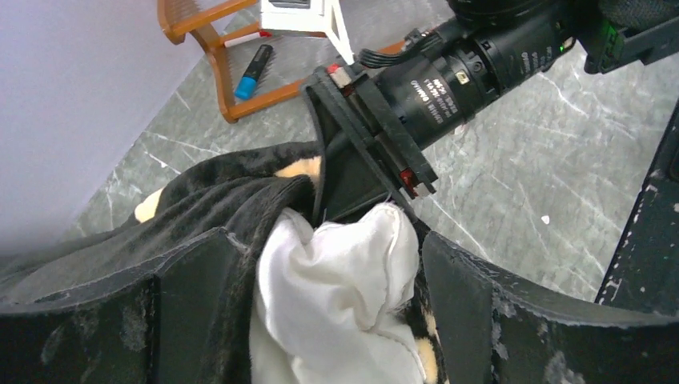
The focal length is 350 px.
The depth at the blue marker seen at <255, 70> is 55.7 centimetres.
The depth of the black plush seen at <209, 200> is 23.4 centimetres.
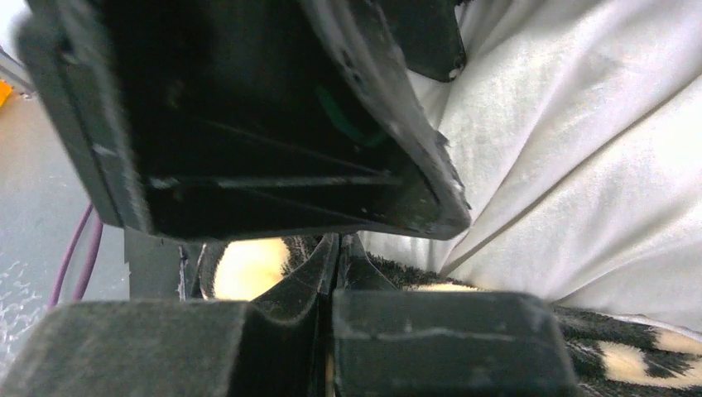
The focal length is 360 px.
The depth at the pillow seen at <579, 157> is 11.3 centimetres.
The depth of the point at <165, 279> is 32.4 centimetres.
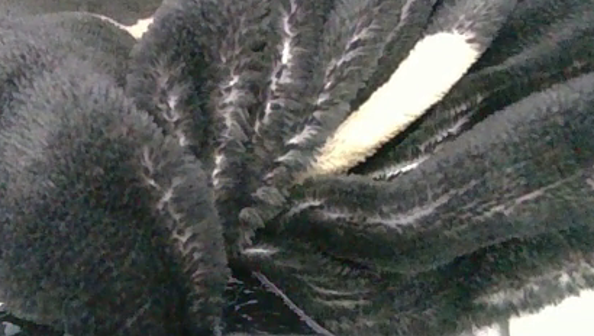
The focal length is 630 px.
The depth at the point at <348, 181> is 10.7 centimetres.
The depth of the point at <407, 32> is 10.9 centimetres.
